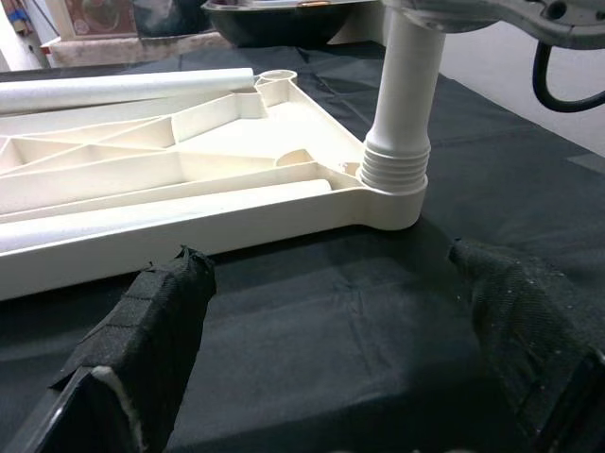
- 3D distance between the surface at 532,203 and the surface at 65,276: 34.8 cm
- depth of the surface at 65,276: 23.1 cm
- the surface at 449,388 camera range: 18.6 cm
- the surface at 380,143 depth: 25.8 cm
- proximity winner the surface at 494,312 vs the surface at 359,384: The surface at 494,312
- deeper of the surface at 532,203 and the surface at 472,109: The surface at 472,109
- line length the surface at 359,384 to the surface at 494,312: 12.0 cm
